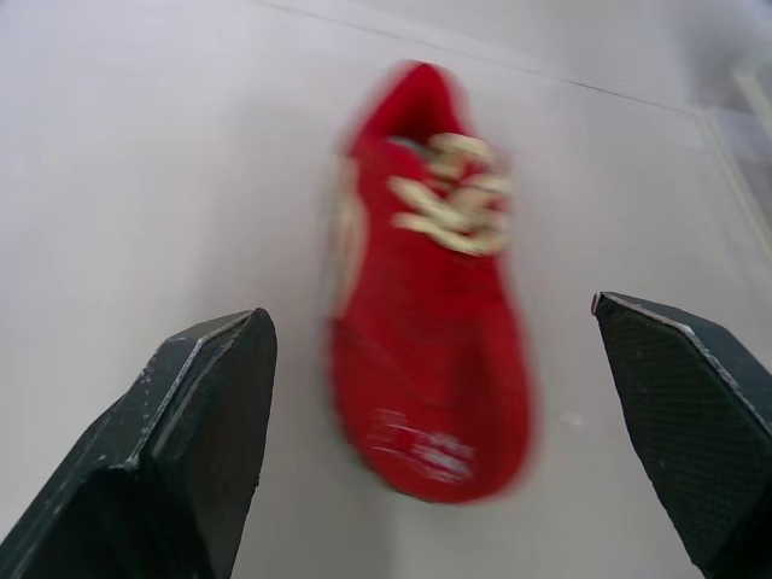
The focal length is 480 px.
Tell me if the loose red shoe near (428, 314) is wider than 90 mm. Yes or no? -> no
